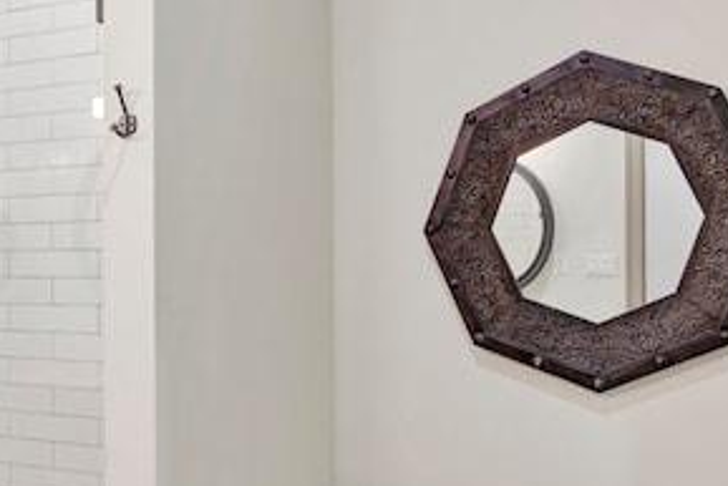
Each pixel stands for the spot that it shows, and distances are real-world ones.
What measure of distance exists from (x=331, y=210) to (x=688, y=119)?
96 cm

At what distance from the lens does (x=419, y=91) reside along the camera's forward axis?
2.71 m

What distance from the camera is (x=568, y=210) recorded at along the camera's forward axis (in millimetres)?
2568

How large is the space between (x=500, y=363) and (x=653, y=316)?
404 mm

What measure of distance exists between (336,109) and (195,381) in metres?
1.06

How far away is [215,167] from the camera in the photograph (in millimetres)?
2130

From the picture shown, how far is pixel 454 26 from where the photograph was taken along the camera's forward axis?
2684 millimetres

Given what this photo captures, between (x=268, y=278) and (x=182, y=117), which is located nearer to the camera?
(x=182, y=117)

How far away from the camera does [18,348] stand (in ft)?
8.63

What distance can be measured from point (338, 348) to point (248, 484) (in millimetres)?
619

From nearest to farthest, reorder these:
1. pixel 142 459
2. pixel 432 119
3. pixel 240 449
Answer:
pixel 142 459, pixel 240 449, pixel 432 119

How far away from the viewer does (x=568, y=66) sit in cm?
258

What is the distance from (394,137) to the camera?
274 centimetres

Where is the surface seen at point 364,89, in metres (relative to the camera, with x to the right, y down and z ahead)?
(-0.01, -0.44, 2.77)

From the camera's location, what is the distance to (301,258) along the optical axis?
2578 mm

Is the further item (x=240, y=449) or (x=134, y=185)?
(x=240, y=449)

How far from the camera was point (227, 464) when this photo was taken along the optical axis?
2173 mm

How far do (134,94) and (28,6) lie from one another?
0.88m

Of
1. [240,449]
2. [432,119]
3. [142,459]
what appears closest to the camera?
[142,459]

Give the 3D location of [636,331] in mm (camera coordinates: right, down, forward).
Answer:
(672, 222, 2519)

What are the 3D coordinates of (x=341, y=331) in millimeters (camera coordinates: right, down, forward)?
(-72, 255, 2783)

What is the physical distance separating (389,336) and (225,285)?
0.70m

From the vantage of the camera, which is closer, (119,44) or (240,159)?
(119,44)
